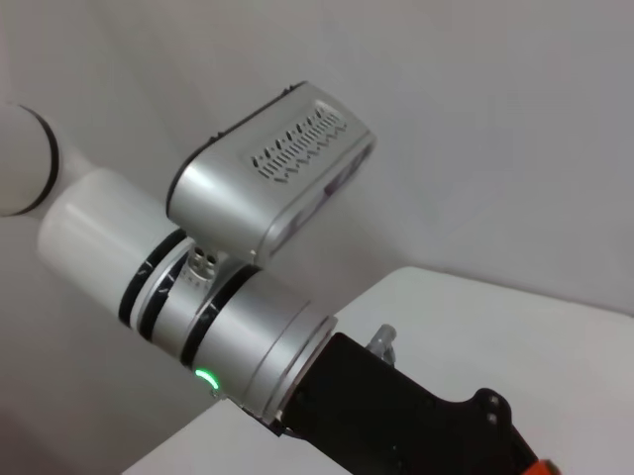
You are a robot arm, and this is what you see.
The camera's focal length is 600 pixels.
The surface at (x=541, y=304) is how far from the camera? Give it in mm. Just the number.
633
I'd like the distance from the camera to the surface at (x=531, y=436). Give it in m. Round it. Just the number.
0.50
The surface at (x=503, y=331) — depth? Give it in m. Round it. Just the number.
0.63
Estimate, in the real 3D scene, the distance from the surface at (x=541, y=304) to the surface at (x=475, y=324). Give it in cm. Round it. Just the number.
7
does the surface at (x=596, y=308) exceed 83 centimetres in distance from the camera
no
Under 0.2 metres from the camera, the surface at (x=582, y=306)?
no
